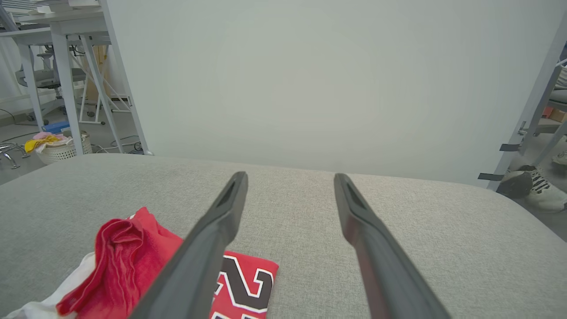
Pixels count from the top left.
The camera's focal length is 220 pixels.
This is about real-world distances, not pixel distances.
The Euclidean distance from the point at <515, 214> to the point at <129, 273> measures 557 mm.
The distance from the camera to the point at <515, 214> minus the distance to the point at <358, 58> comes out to -198 mm.
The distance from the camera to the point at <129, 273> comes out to 205 mm.
